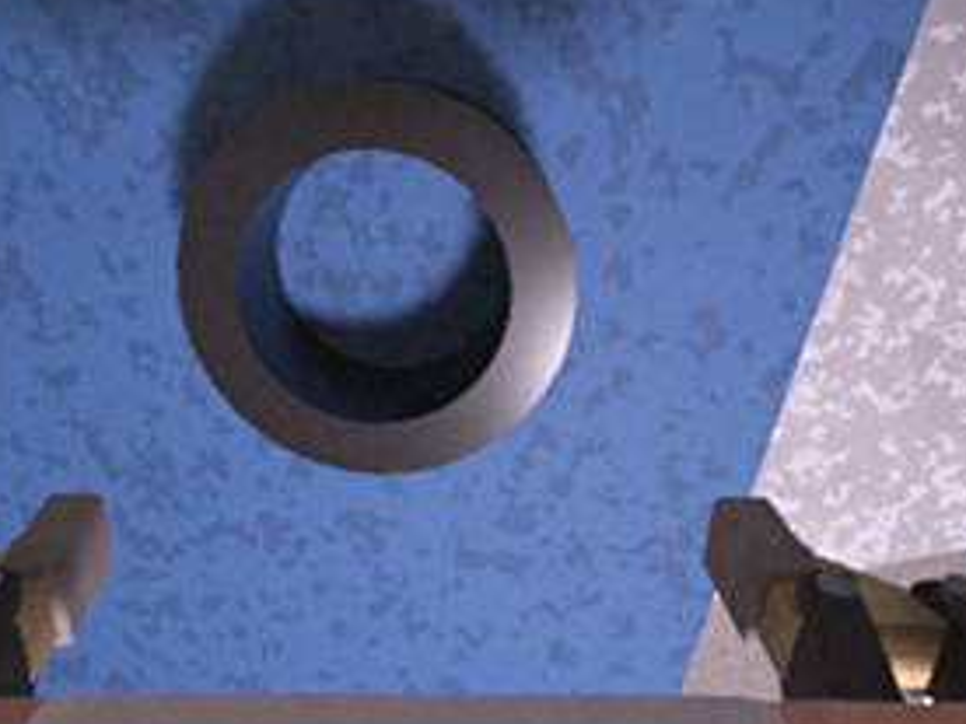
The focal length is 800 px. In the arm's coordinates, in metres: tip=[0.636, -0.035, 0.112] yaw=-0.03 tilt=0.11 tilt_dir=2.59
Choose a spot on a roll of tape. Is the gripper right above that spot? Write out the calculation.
Roll of tape: at (323, 379)
Where the gripper would land: (455, 277)
Gap right in the picture ≈ -0.039 m
Gap up in the picture ≈ -0.027 m
Picture right, in the arm's axes = (cos(yaw), sin(yaw)) = (cos(-0.03), sin(-0.03)) = (1.000, -0.030)
Picture up, in the arm's axes = (-sin(yaw), cos(yaw)) = (0.030, 1.000)
Move = gap right * picture right + gap up * picture up = -0.039 * (1.000, -0.030) + (-0.027) * (0.030, 1.000) = (-0.040, -0.026) m
Target = tip + move = (0.636, -0.035) + (-0.040, -0.026) = (0.596, -0.061) m
Distance to move = sqrt((-0.040)^2 + (-0.026)^2) = 0.048 m
Lined up (within 0.02 m)? 0.048 >= 0.02, so no
